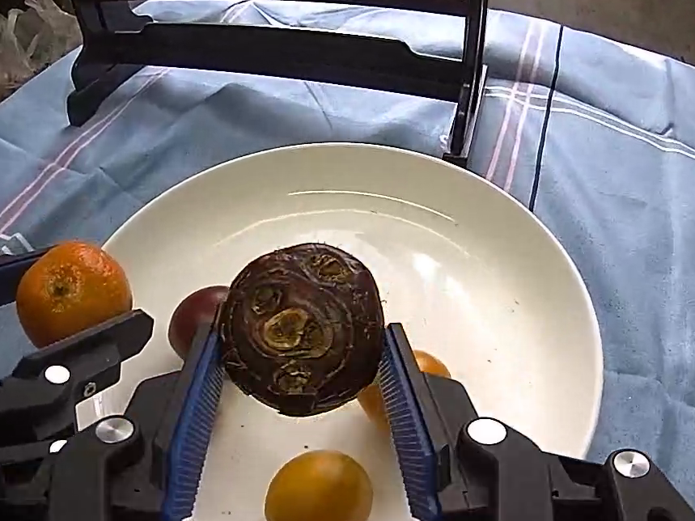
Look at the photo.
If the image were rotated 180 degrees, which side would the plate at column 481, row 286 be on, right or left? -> Left
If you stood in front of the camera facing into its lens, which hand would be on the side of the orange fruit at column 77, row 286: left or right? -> Right
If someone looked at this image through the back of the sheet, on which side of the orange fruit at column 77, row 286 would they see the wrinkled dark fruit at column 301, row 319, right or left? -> Left
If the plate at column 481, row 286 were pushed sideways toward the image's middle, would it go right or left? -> Left
